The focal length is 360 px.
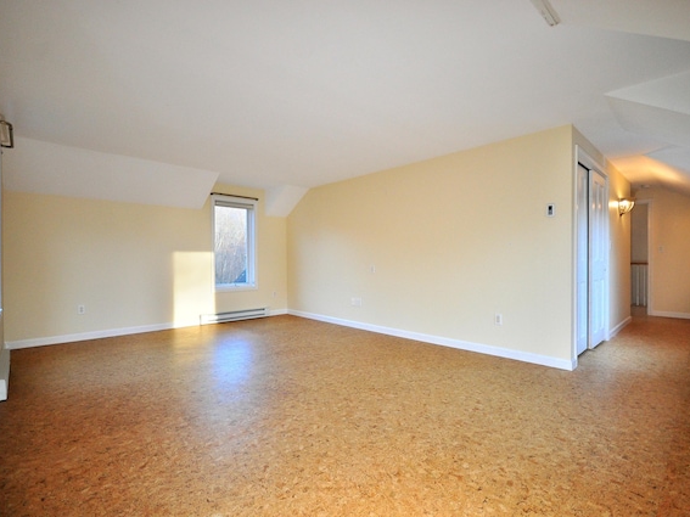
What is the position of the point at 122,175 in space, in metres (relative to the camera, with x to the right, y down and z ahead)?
(-2.96, -1.10, 4.83)

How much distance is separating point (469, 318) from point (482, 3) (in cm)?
324

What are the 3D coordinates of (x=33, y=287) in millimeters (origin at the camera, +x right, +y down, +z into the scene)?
(-3934, 369, 4634)

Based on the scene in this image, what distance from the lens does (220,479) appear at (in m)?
1.83

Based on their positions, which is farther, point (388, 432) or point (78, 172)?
point (78, 172)

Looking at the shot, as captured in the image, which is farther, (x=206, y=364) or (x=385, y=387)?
(x=206, y=364)

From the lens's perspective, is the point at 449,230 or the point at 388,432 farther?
the point at 449,230

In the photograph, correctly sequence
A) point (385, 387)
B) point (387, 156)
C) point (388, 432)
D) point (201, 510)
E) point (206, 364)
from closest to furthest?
point (201, 510), point (388, 432), point (385, 387), point (206, 364), point (387, 156)

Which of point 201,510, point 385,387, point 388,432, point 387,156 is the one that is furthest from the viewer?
point 387,156

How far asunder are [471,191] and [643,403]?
2.55 meters

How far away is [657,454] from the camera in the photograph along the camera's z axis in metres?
1.94

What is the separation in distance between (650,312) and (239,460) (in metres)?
7.71

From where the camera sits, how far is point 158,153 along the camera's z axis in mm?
4428

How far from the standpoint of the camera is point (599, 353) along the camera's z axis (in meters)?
3.98

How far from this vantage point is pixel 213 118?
332cm

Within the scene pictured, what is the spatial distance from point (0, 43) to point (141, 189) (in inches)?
122

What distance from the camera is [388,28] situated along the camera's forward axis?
1.97m

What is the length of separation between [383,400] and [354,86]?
2.42 meters

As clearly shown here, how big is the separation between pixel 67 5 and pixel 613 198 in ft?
19.8

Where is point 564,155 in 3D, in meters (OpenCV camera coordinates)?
(2.15, -1.02, 3.41)

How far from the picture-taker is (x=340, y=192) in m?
5.96

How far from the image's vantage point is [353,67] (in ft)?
7.85

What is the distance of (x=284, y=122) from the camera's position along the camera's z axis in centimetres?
341
